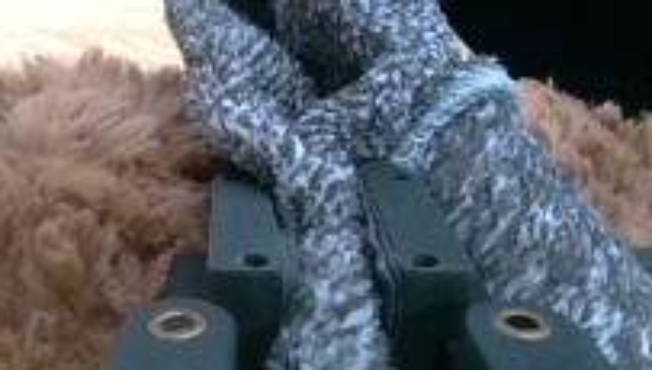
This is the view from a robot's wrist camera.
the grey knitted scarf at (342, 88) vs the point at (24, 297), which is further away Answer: Farther: the grey knitted scarf at (342, 88)
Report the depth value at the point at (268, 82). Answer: 12.1 centimeters, roughly.
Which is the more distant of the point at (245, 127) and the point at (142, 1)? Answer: It would be the point at (142, 1).
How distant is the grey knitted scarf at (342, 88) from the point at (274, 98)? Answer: Just about 1.5 centimeters.
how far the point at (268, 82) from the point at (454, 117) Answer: Straight line: 3.3 centimeters.
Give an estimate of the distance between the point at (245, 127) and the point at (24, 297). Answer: The distance is about 4.4 centimeters.
